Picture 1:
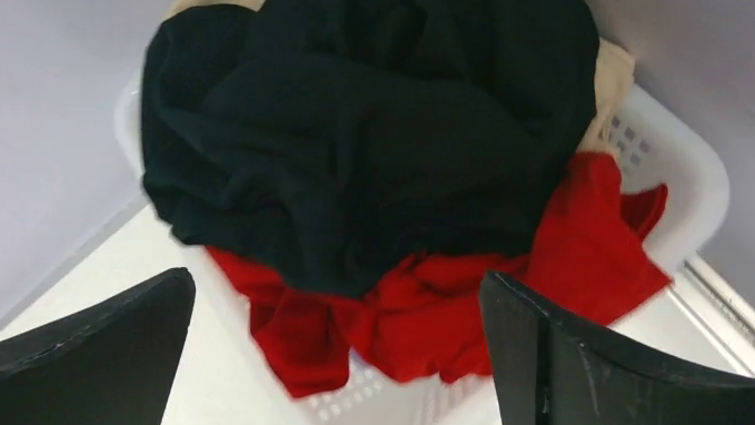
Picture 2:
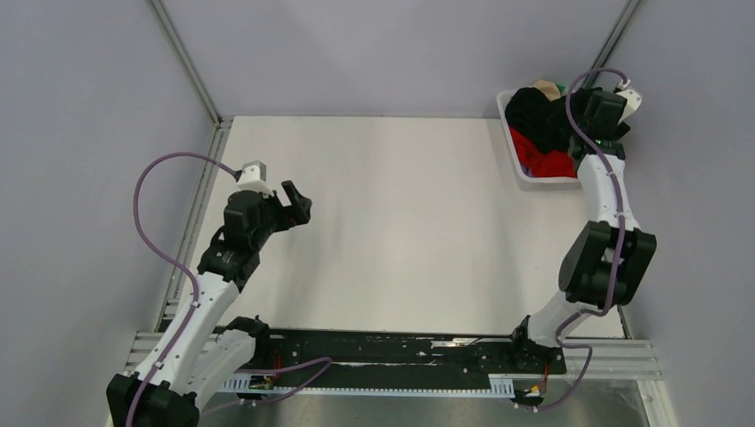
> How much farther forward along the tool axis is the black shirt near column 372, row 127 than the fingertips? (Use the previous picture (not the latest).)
0.093 m
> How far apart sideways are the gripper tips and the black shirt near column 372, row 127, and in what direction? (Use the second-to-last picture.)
0.016 m to the right
